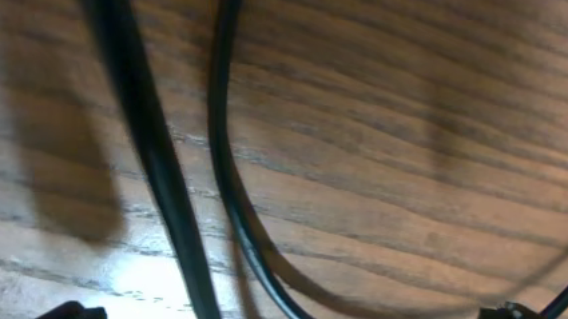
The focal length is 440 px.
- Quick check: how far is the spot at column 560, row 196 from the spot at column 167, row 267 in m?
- 0.125 meters.
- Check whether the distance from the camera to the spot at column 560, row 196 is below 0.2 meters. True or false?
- True.
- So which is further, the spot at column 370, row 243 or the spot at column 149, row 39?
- The spot at column 370, row 243.
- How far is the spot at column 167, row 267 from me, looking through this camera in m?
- 0.117 meters.
